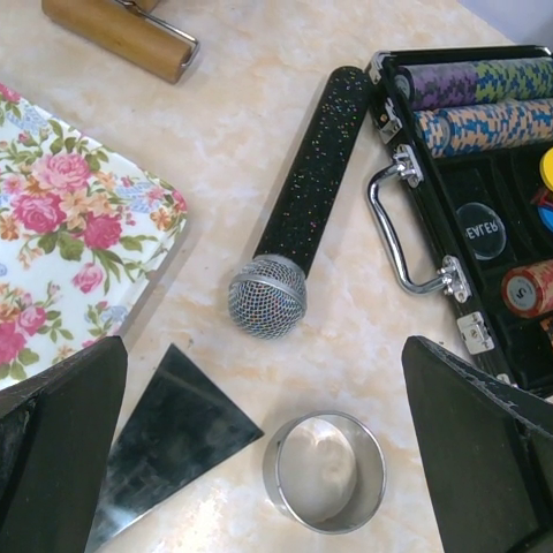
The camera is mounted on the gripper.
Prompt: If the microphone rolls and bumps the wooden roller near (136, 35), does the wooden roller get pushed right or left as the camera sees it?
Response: left

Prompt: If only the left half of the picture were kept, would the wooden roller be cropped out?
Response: no

